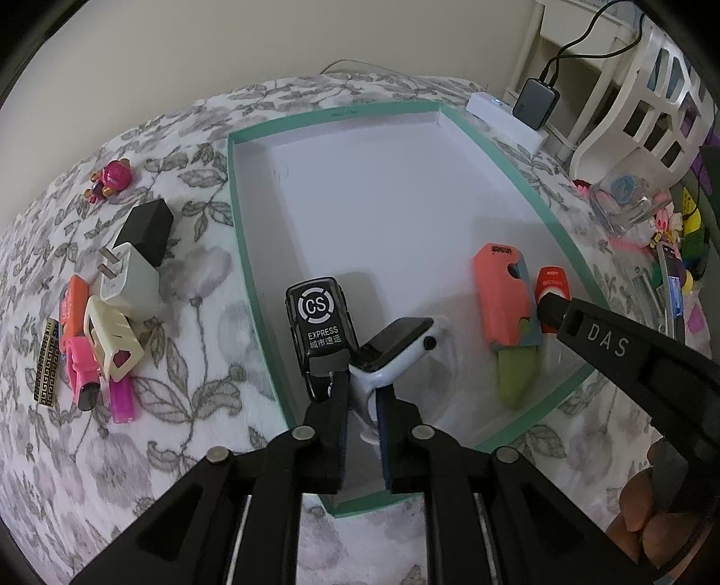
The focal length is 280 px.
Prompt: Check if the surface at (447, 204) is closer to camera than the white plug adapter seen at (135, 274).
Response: No.

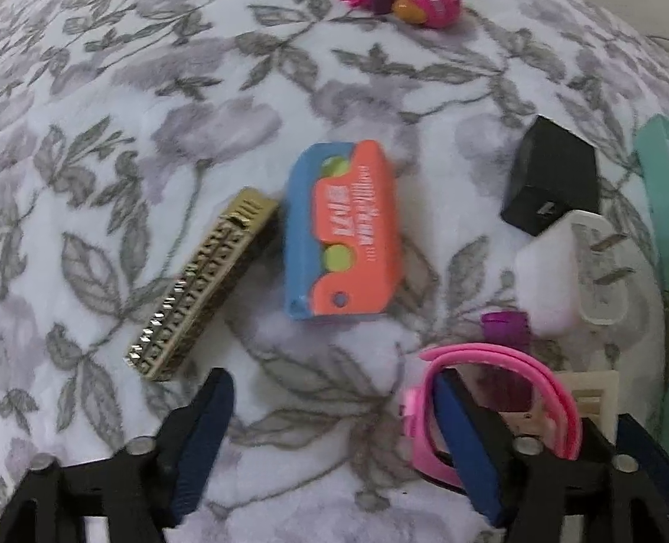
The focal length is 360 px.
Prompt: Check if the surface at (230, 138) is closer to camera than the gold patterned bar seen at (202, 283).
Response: No.

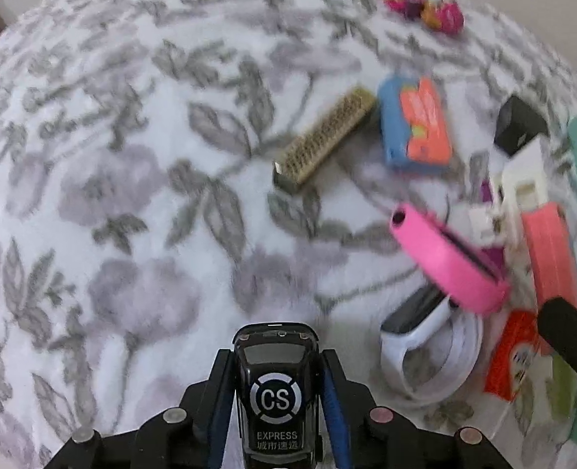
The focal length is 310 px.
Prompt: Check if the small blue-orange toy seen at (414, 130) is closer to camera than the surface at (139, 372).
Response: No.

